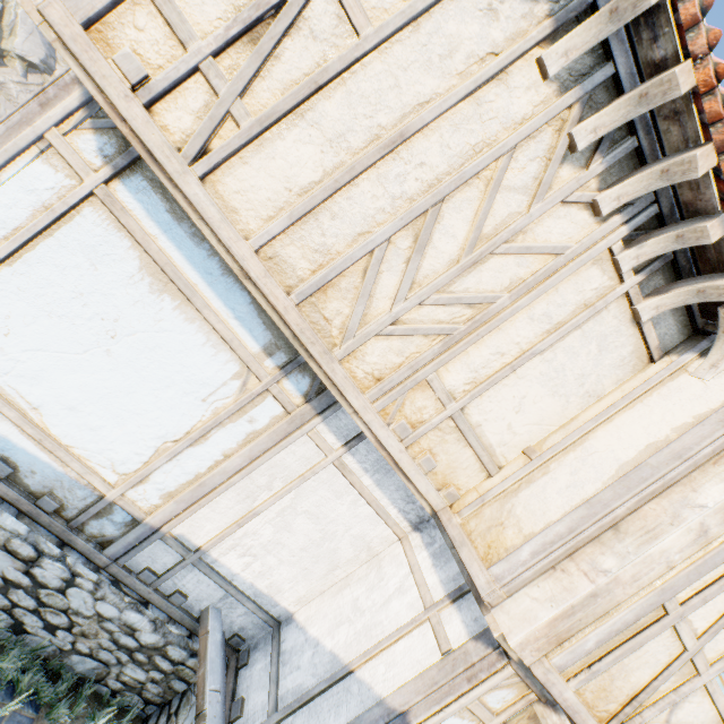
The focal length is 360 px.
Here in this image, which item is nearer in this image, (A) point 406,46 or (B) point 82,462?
(A) point 406,46

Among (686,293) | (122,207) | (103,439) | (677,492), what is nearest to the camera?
(677,492)

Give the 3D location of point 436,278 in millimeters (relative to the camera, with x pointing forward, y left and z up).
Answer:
(2721, -557, 625)

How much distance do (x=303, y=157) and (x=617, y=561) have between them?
10.9ft

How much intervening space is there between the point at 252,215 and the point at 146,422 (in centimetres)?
213

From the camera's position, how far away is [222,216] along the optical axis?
232 centimetres

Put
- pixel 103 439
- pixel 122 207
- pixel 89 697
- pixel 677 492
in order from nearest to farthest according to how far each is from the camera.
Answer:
pixel 677 492
pixel 122 207
pixel 103 439
pixel 89 697

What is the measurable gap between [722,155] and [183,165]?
3380 mm

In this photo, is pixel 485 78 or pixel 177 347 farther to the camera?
pixel 177 347

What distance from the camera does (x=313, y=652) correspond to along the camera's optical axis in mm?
3668

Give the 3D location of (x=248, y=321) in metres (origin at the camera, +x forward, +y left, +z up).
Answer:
(3.16, 0.99, 0.35)

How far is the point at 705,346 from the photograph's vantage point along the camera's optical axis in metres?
3.07

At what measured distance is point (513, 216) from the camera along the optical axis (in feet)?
8.86

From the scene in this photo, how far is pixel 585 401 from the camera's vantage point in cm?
332

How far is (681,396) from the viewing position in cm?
289

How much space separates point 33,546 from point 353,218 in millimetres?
3968

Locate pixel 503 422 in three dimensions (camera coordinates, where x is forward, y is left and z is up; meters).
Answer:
(3.23, -1.27, -0.54)

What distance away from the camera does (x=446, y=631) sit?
3096 millimetres

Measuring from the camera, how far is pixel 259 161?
2.31m

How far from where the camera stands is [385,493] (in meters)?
3.94

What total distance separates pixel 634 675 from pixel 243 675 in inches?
145

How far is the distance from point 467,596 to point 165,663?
3266 mm

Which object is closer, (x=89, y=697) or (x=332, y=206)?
(x=332, y=206)
